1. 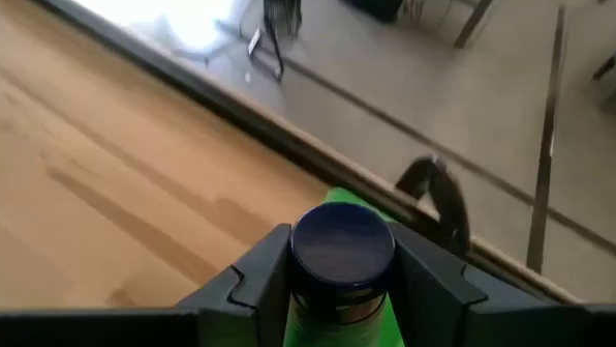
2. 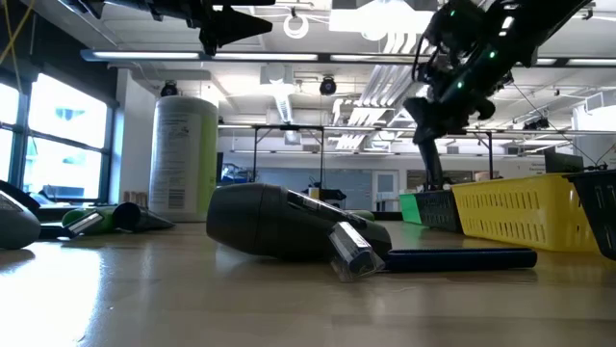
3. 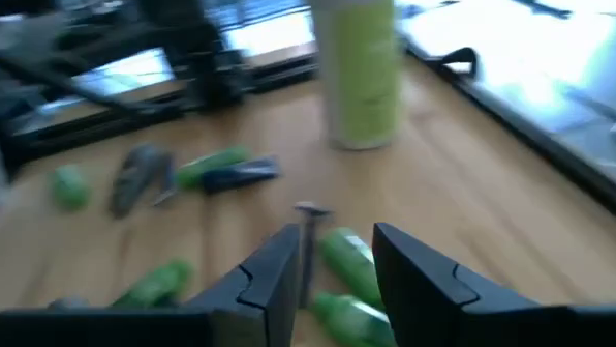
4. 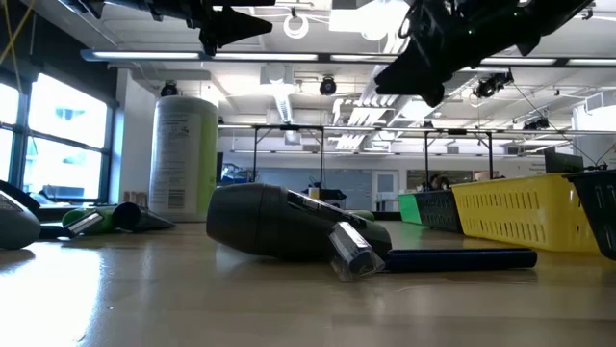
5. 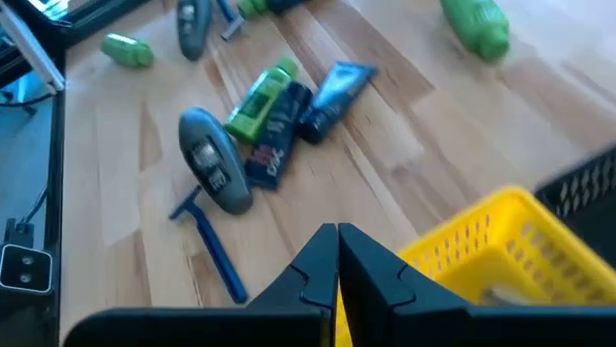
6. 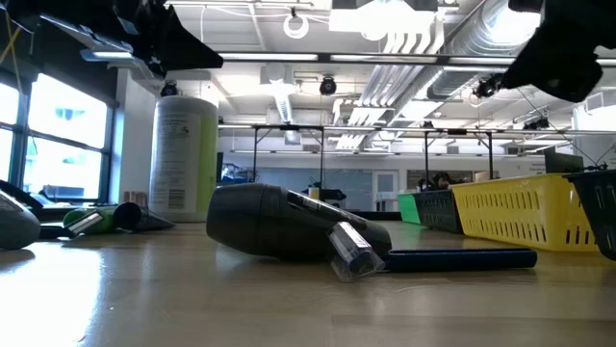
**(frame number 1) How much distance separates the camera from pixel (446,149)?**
1794 mm

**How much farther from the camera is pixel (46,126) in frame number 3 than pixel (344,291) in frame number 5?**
528 mm

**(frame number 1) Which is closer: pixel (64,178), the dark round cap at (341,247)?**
The dark round cap at (341,247)

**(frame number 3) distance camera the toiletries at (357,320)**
261 mm

